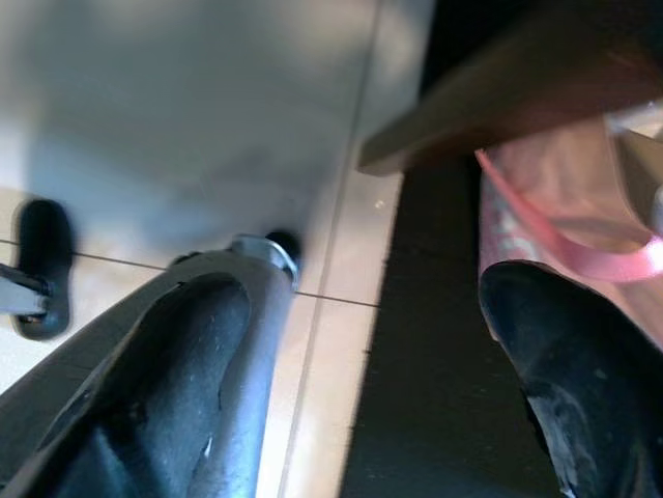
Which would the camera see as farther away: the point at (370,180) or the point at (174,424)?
The point at (370,180).
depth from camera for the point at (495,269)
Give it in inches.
Approximately 4.0 inches.
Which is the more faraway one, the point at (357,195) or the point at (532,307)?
My answer is the point at (357,195).
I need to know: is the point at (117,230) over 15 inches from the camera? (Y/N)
Y
